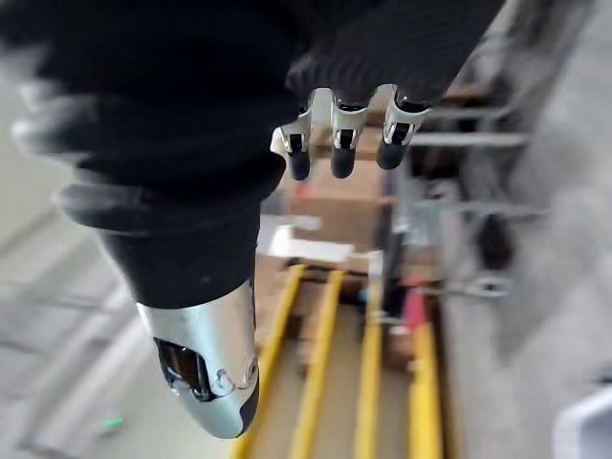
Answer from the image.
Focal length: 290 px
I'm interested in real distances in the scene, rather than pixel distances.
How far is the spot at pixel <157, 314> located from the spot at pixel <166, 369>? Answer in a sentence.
They're about 0.027 m apart.
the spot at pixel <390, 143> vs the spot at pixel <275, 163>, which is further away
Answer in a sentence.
The spot at pixel <390, 143> is deeper.
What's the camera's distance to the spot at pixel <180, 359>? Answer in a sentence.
That's 0.086 m.
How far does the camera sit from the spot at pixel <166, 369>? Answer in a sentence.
It's roughly 0.091 m from the lens.
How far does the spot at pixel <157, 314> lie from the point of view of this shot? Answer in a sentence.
It's roughly 0.076 m from the lens.
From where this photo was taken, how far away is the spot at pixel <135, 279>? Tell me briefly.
Approximately 0.069 m.
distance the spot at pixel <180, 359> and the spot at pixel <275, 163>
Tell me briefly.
Close to 0.064 m.
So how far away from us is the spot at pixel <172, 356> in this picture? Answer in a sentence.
The camera is 0.086 m from the spot at pixel <172, 356>.
